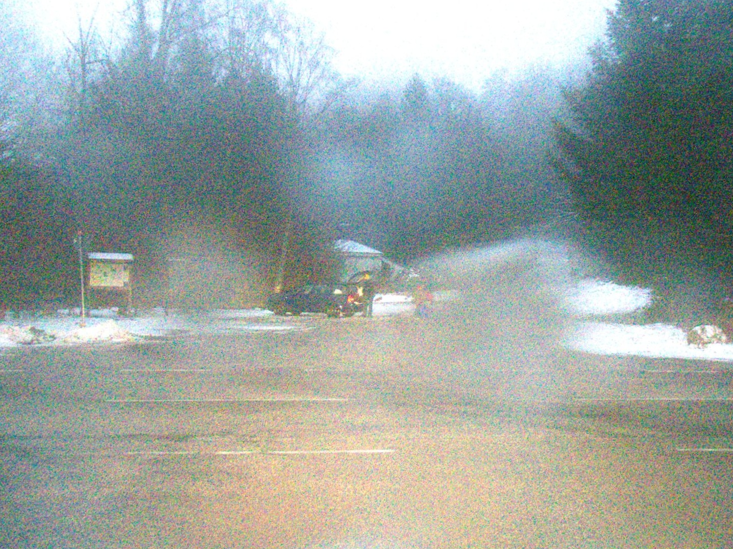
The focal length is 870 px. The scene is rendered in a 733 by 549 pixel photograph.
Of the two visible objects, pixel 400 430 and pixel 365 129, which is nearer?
pixel 400 430

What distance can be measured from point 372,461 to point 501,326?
24546 mm

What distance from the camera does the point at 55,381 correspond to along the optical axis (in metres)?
12.9

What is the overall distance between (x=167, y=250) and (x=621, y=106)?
2021 centimetres

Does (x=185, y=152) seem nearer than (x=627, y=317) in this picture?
Yes

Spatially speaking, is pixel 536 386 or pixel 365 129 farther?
pixel 365 129

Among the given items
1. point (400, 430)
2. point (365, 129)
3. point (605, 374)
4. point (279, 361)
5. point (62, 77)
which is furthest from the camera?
point (365, 129)

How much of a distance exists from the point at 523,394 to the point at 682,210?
86.3ft

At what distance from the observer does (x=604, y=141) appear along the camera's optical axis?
37.2 m

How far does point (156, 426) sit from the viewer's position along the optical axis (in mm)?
8949

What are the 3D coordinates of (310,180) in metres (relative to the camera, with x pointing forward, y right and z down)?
(41.11, -2.61, -4.22)

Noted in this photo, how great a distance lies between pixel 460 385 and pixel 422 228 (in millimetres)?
56191

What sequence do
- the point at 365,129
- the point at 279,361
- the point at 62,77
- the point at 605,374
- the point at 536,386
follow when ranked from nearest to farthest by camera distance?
the point at 536,386 < the point at 605,374 < the point at 279,361 < the point at 62,77 < the point at 365,129

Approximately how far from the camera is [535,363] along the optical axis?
52.1 ft

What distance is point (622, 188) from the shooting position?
37.8 m

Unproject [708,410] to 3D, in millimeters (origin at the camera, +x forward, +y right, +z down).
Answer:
(10169, 4078, 1547)

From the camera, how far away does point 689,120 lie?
3309cm

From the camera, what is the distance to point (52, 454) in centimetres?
775

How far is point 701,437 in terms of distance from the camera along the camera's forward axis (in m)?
8.39

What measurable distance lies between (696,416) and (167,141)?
27490 millimetres

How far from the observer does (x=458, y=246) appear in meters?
68.9

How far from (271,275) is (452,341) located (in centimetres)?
2024

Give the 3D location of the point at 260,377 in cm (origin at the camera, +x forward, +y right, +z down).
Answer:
(1353, -163, 151)
